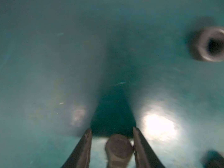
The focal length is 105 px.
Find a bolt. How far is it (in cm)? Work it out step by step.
Position in the image: (117, 147)
Edge pixels: (106, 154), (133, 152)
Apparent span = √((133 − 106)² + (154 − 152)²) = 27 px
Real span ≈ 2.2 cm
Depth = focal length × real span ÷ apparent span = 105 × 2.2 ÷ 27 = 8.6 cm
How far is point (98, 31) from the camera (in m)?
0.081
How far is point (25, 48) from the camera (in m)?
0.087
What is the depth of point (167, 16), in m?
0.076
